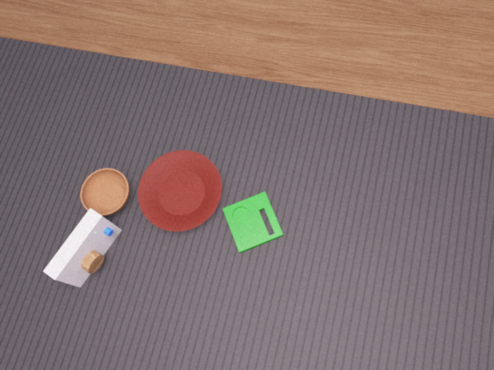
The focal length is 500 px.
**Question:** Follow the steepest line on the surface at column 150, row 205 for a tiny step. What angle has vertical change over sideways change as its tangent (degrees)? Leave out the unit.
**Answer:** 27

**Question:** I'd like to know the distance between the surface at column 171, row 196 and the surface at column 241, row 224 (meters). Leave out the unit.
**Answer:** 0.131

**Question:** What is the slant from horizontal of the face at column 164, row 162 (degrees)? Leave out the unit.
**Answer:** 27

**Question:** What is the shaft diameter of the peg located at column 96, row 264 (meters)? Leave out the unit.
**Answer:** 0.034

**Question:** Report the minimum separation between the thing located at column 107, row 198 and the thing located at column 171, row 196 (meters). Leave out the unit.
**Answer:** 0.014

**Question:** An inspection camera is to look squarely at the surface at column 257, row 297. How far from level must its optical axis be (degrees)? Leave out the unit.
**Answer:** 90

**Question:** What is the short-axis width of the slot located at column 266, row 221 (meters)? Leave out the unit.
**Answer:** 0.010

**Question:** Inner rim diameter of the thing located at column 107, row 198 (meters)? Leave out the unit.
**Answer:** 0.077

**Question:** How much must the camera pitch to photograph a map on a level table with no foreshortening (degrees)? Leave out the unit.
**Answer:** 20

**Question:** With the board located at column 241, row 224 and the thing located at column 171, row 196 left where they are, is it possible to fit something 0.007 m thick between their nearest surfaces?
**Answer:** yes

